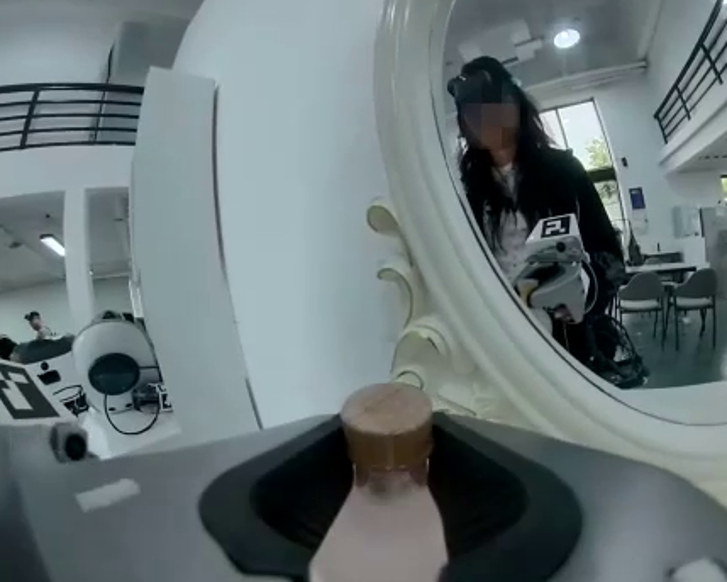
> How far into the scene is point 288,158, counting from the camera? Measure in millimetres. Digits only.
401
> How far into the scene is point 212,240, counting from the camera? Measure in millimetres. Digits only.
742
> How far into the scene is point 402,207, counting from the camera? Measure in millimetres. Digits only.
216
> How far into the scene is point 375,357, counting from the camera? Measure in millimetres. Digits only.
341
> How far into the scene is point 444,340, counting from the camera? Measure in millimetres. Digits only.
215
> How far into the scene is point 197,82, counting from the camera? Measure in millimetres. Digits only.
670
